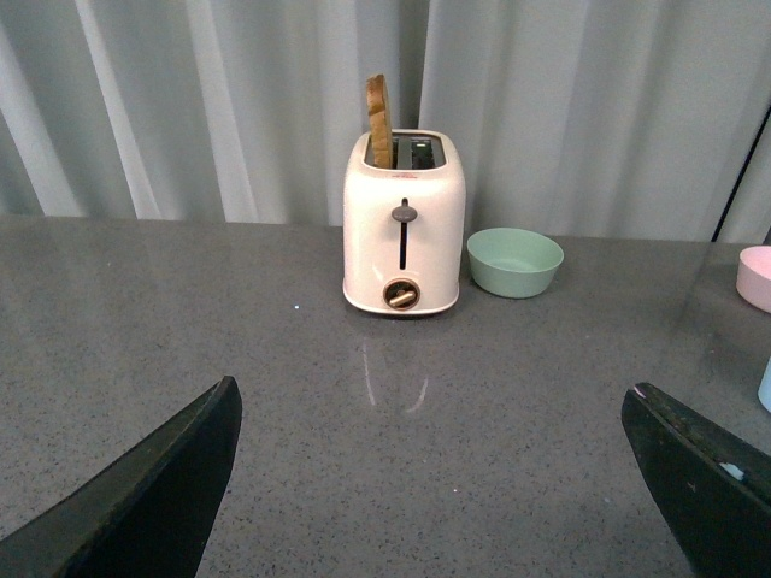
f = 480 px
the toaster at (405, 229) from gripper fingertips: 0.384 m
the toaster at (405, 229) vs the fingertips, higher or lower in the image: higher
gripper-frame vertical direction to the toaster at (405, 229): down
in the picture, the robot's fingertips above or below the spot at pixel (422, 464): above
